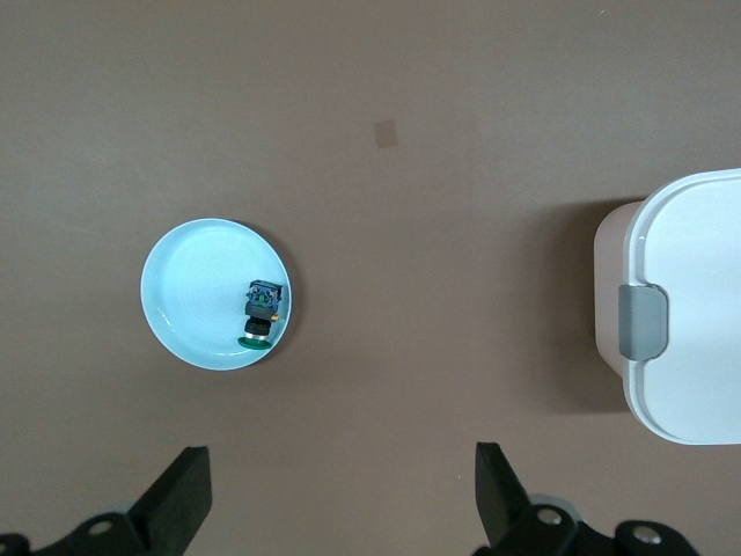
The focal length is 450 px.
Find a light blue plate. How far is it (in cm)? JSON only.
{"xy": [202, 266], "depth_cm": 54.7}
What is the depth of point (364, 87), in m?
0.506
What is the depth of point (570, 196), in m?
0.508
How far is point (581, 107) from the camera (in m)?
0.493
